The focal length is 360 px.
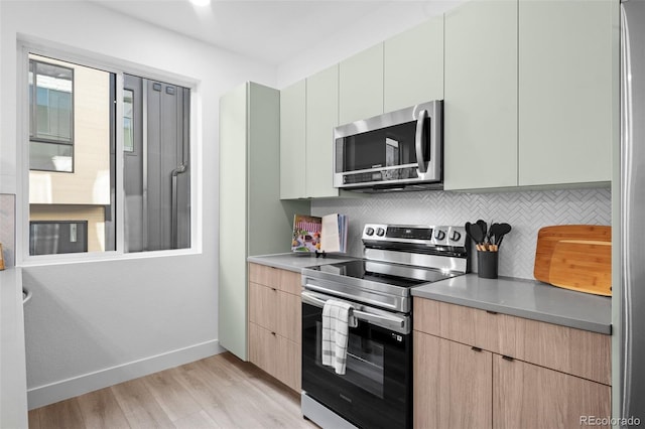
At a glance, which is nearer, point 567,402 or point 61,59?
point 567,402

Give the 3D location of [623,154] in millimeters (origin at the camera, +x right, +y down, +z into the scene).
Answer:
(846, -169, 1017)

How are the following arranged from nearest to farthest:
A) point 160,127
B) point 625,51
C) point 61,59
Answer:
1. point 625,51
2. point 61,59
3. point 160,127

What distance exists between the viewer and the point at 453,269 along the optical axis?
203cm

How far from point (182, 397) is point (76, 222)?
145 cm

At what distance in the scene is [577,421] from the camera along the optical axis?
1.17m

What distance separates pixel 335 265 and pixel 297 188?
0.75 metres

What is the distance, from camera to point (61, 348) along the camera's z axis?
2.40m

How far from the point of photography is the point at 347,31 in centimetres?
284

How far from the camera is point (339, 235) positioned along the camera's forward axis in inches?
104

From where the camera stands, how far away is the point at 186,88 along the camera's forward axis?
310 centimetres

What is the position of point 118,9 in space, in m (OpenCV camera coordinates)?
(-1.45, -1.46, 2.56)

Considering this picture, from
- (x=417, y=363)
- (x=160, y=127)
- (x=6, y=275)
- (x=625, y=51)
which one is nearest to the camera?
(x=625, y=51)

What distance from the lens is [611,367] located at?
1.10 metres

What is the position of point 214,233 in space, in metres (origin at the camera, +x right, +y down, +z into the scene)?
(-0.93, 0.16, 3.11)

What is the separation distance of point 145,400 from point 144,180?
5.29 feet

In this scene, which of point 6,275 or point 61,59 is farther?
point 61,59

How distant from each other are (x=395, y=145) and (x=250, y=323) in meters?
1.71

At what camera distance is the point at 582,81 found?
1367 mm

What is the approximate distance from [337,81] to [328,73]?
0.12 meters

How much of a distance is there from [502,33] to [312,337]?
1827 mm

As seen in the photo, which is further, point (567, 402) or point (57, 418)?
point (57, 418)

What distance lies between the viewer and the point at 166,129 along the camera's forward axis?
3.02m
